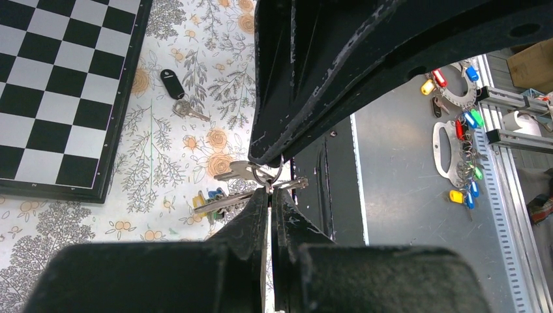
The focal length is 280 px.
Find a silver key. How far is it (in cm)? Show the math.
Position in the image: (183, 110)
Edge pixels: (174, 104), (208, 121)
Span in the image = √((208 - 174)² + (121 - 104)²) = 38 px
Actual span ≈ 5.2 cm
Depth = focal length · actual span / span in the image = 280 · 5.2 / 38 = 38.3 cm
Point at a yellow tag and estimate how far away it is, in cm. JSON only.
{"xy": [427, 88], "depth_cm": 61.1}
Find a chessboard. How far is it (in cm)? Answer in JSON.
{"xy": [72, 39], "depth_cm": 35.0}
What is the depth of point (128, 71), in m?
0.366
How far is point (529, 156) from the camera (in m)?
0.946
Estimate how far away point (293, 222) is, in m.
0.096
